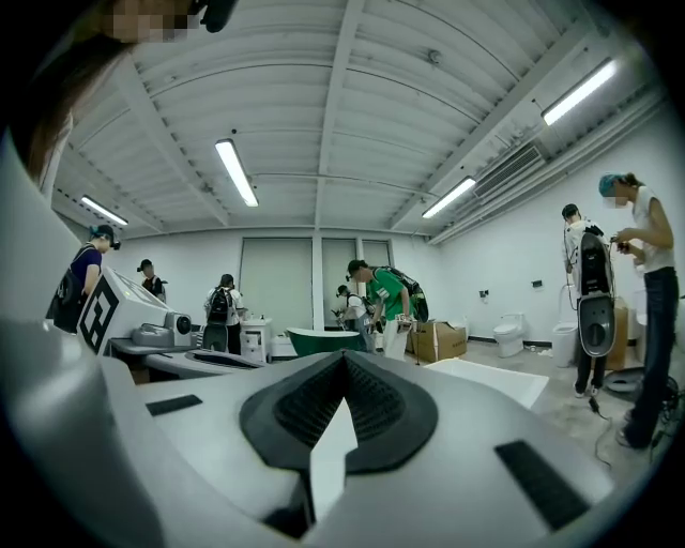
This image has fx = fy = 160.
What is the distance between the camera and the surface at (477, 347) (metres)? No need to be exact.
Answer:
2.49 m
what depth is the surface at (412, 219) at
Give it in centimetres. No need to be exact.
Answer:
362 cm
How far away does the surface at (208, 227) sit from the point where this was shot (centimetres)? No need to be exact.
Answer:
289 cm
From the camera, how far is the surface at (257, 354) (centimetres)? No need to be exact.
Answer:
241 cm
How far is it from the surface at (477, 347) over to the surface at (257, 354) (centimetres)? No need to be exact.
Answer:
415 cm
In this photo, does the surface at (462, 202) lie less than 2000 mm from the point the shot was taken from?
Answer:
No
